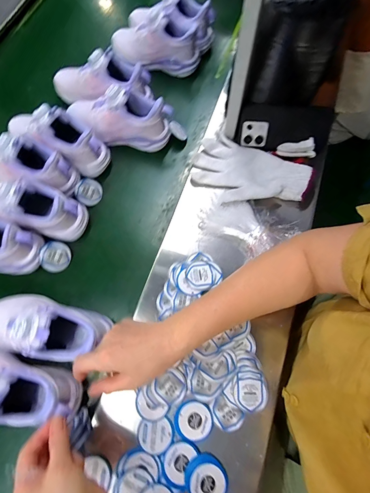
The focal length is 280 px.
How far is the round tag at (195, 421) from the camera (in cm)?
38.5
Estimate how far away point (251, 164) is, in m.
0.510
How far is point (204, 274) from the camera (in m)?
0.454
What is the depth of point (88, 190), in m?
0.534
